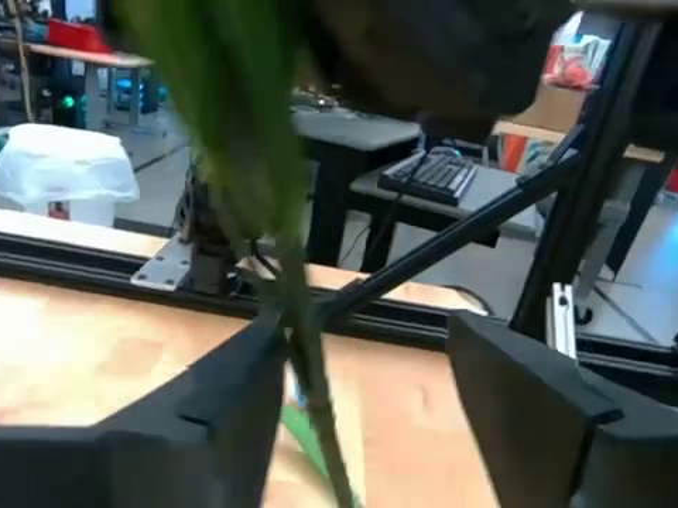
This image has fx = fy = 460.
In this image, point [3, 81] is behind point [168, 479] by roughly 355.2 cm.
Depth-wise, of point [262, 390] and point [376, 297], the nearer is point [262, 390].
Weighing point [397, 319] against point [2, 316] for camera distance, the nearer is point [2, 316].
Measured from the camera, point [423, 359] is 50.5 cm away.
